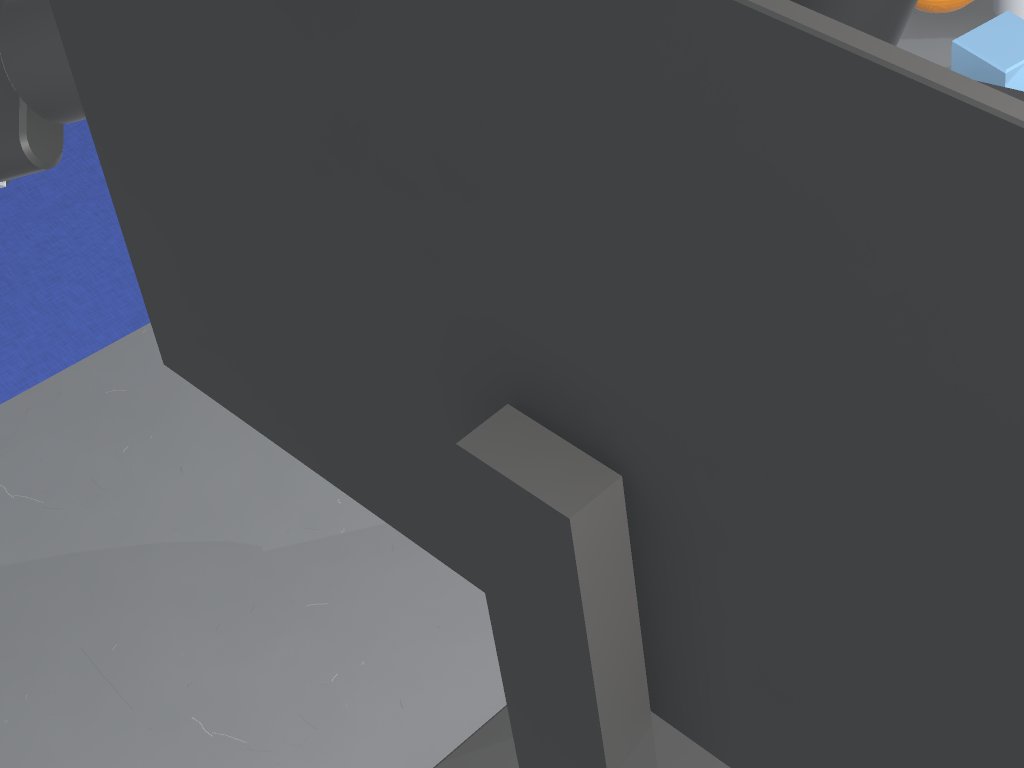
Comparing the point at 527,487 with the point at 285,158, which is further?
the point at 285,158

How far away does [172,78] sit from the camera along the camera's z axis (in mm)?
811

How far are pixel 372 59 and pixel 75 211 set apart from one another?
1.940 m

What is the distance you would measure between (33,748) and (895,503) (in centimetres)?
55.0

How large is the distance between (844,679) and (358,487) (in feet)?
0.896

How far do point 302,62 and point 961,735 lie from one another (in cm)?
30.6

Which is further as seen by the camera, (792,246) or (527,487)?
(527,487)

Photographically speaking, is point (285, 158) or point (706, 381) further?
point (285, 158)

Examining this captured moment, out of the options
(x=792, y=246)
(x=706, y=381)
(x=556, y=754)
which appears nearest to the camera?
(x=792, y=246)

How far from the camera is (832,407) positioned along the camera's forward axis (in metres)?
0.613

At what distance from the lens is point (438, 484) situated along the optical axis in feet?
2.759

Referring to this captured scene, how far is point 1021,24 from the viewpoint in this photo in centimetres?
127.6

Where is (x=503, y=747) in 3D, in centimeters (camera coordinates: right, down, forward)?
(-0.4, 16.5, 98.5)

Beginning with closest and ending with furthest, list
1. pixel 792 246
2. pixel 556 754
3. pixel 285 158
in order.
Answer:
pixel 792 246
pixel 285 158
pixel 556 754

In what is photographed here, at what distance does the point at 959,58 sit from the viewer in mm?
1277

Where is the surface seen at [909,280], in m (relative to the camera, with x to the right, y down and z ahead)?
(0.102, -0.026, 0.555)

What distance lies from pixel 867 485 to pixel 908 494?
1.6cm

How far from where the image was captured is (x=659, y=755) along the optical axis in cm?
97.1

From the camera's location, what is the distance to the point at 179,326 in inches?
37.34

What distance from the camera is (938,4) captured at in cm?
134.5

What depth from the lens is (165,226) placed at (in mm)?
897

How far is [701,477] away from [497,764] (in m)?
0.329

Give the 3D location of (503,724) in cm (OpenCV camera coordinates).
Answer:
(-0.4, 15.6, 99.4)
